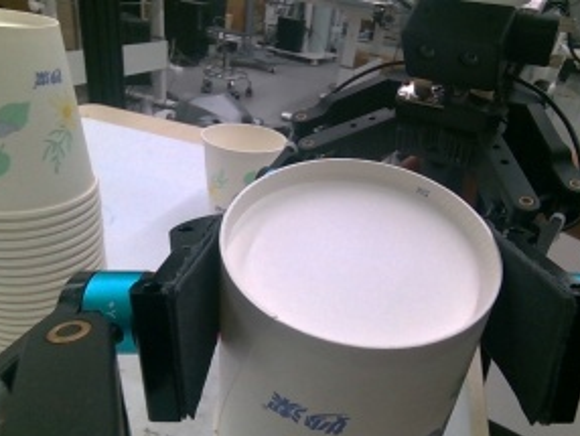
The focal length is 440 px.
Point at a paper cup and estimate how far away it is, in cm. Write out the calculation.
Location: (361, 258)
Opposite edges: (221, 322), (482, 325)
Span in pixels = sqrt((482 - 221)^2 + (325 - 322)^2) = 261 px
Actual span ≈ 4.6 cm
Distance from the camera = focal length * actual span / span in pixels = 440 * 4.6 / 261 = 7.8 cm
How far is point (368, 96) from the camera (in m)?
0.206
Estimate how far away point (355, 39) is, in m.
2.473
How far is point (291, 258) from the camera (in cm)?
8.2
